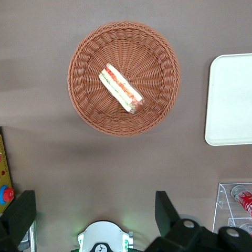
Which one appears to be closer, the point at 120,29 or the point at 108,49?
the point at 120,29

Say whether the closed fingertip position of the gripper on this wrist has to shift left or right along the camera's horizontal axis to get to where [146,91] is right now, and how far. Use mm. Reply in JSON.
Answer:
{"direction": "right", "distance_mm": 81}

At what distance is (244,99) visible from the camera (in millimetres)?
613

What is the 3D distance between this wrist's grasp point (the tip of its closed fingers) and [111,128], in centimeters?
41.7

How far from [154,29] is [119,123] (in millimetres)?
260

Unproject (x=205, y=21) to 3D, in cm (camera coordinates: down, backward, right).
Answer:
(-27.3, -54.9, 20.6)

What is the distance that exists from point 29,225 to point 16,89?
1.777ft

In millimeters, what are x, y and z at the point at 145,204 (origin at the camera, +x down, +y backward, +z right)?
(273, -707, 66)

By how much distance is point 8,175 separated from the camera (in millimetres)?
624

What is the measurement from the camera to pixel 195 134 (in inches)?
25.21

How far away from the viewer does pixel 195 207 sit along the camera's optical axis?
72.0cm

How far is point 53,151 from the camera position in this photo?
25.03 inches

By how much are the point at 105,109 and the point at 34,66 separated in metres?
0.23

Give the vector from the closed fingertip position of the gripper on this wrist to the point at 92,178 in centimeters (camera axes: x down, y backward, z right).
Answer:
(11.9, -50.8, -8.8)

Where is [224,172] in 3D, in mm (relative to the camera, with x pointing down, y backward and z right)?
(152, -684, 321)

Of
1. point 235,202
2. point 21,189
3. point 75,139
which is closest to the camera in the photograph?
point 75,139

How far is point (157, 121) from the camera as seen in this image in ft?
1.86

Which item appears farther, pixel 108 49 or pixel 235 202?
pixel 235 202

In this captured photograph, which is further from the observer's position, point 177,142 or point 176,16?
point 177,142

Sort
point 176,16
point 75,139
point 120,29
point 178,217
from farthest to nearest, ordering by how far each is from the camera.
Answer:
point 75,139 → point 176,16 → point 120,29 → point 178,217

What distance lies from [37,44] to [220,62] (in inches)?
19.83

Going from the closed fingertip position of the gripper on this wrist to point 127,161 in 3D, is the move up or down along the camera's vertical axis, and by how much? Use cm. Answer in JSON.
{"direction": "down", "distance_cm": 6.0}

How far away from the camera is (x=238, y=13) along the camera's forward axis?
1.798 feet

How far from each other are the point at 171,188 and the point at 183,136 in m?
0.19

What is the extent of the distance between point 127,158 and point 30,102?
1.128ft

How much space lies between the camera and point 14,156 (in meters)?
0.63

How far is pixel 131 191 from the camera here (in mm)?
690
